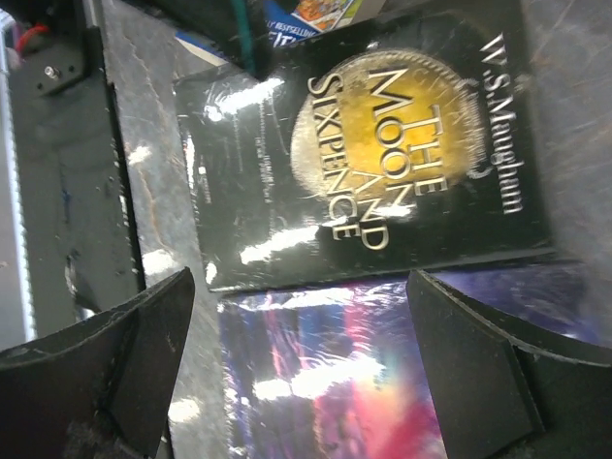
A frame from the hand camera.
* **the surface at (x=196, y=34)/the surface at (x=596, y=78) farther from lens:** the surface at (x=596, y=78)
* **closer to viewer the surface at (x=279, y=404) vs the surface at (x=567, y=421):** the surface at (x=567, y=421)
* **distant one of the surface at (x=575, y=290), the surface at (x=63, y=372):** the surface at (x=575, y=290)
